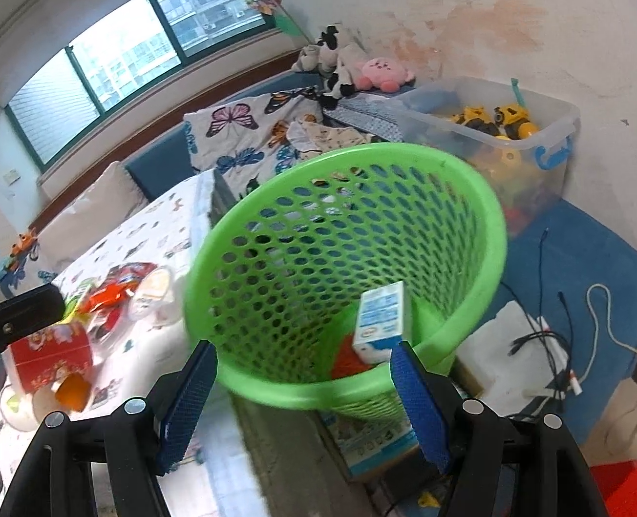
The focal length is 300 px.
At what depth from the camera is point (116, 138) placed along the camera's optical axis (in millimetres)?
1548

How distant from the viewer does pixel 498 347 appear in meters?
0.420

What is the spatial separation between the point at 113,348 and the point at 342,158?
0.340 metres

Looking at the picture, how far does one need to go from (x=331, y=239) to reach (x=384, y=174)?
0.112 metres

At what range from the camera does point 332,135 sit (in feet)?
3.360

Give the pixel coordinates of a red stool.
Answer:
(633, 505)

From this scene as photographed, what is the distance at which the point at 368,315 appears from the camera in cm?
38.8

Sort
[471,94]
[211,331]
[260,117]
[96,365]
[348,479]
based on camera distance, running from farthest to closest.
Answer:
1. [260,117]
2. [471,94]
3. [348,479]
4. [96,365]
5. [211,331]

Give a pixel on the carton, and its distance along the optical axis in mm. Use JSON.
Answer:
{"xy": [379, 324], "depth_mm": 361}

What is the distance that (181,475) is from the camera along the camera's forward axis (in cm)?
15.7

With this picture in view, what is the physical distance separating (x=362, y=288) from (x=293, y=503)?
31.8 centimetres

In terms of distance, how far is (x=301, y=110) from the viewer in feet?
3.759

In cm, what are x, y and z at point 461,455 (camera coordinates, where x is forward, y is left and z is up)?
(5.5, -3.5, -4.6)

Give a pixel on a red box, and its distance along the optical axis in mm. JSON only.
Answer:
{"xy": [52, 358], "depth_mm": 210}

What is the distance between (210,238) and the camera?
0.959ft

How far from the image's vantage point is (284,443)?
0.202 metres

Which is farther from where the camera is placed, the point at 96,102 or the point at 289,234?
the point at 96,102

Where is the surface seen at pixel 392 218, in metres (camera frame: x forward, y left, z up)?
(0.345, -0.087, 0.047)

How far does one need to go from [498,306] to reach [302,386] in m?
0.463

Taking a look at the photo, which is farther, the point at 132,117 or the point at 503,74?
the point at 132,117
